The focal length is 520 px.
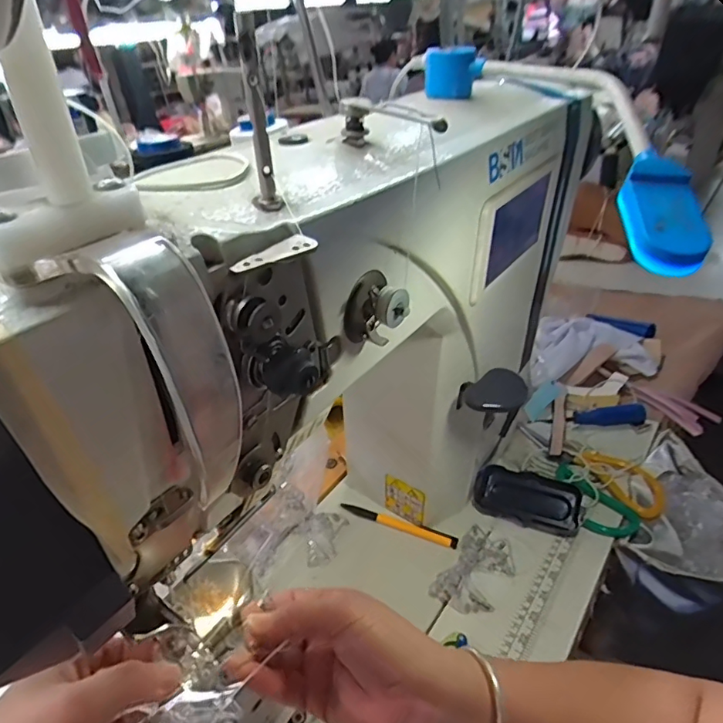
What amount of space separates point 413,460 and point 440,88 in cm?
33.8

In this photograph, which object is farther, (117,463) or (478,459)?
(478,459)

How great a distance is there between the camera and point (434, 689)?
279mm

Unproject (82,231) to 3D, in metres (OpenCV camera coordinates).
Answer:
(-0.087, -0.040, 0.161)

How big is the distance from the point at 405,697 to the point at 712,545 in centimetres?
46.1

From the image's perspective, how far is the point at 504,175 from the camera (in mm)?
355

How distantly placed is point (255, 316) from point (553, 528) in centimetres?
47.3

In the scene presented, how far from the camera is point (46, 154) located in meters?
0.152

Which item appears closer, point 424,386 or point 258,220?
point 258,220

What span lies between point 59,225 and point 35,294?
22 mm

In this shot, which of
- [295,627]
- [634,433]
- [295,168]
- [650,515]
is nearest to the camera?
[295,168]

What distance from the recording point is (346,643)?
0.289 metres

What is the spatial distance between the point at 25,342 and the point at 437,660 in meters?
0.263

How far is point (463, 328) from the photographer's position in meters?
0.409

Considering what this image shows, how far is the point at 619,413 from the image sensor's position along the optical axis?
2.202ft

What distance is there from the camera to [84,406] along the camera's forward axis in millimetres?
174

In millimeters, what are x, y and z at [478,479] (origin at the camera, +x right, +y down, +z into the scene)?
(131, 133, 584)

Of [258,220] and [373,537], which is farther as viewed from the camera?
[373,537]

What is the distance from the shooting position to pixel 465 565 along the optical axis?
529 millimetres

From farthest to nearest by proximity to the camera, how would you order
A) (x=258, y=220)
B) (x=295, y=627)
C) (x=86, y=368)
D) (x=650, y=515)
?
(x=650, y=515) > (x=295, y=627) > (x=258, y=220) > (x=86, y=368)

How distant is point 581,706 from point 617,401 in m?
0.470

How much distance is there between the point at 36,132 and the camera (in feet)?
0.486

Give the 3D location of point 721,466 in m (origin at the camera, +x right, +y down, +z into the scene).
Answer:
(0.987, 0.288, 1.419)
